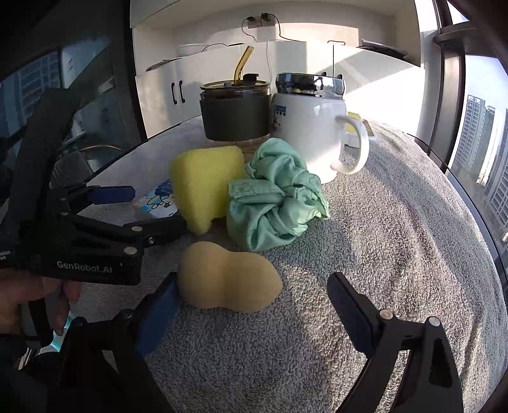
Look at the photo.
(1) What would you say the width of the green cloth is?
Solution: The green cloth: about 7.0cm.
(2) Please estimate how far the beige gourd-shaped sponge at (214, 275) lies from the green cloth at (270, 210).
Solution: approx 5.6cm
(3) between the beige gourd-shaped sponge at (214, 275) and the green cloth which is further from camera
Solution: The green cloth, it's more distant.
